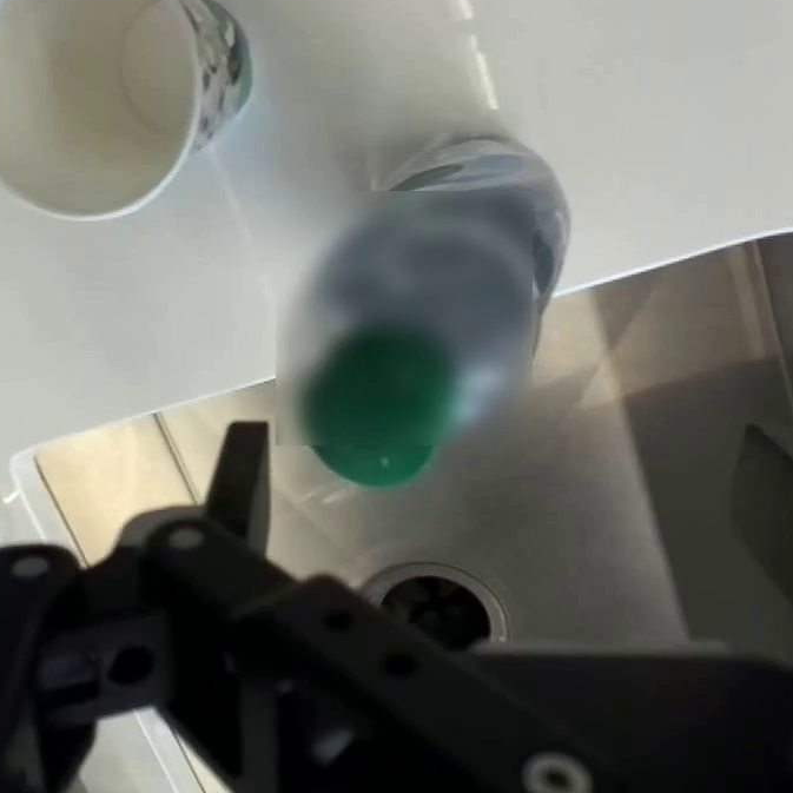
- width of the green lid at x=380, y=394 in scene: 28 mm
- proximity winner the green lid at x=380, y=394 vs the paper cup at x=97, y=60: the green lid
